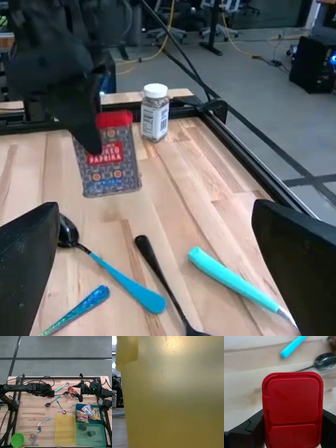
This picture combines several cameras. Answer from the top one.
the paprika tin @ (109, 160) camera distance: 31.7 cm
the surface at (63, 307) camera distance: 31.5 cm
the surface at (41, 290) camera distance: 8.9 cm
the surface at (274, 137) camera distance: 252.4 cm
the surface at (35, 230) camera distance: 8.2 cm
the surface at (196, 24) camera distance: 483.3 cm
